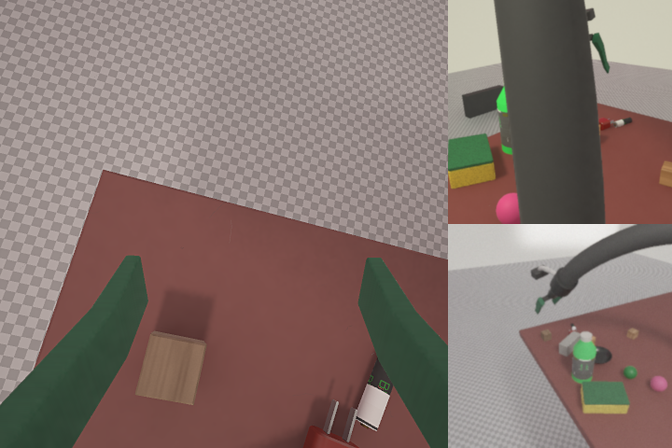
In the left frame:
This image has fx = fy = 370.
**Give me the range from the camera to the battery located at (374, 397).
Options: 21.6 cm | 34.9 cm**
21.6 cm

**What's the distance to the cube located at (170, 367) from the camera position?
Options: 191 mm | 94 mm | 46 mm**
191 mm

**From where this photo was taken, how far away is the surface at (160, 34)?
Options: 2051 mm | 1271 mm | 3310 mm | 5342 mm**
1271 mm

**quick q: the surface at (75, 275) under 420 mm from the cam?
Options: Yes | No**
Yes

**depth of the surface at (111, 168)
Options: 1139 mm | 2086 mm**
1139 mm

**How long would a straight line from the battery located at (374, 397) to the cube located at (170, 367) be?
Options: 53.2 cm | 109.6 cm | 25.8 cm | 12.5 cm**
12.5 cm

